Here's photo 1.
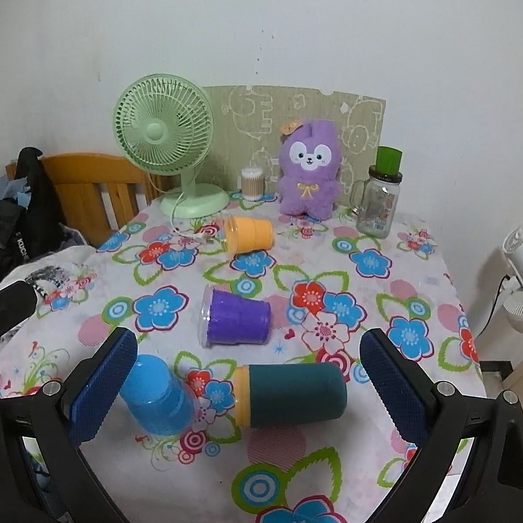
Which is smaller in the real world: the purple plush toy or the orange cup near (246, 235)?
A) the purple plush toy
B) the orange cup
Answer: B
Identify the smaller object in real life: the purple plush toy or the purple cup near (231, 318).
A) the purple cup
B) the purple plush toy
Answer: A
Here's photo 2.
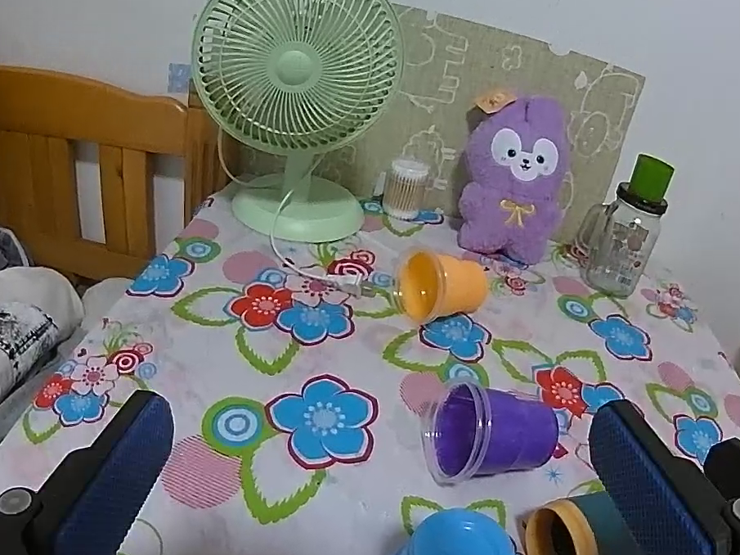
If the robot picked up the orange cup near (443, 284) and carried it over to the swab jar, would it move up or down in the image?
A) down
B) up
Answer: B
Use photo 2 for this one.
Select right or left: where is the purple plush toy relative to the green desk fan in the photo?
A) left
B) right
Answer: B
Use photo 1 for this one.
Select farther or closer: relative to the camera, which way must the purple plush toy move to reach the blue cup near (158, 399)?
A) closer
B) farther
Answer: A
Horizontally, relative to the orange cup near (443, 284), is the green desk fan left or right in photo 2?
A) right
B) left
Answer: B
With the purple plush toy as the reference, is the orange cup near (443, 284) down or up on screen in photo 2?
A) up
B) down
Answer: B
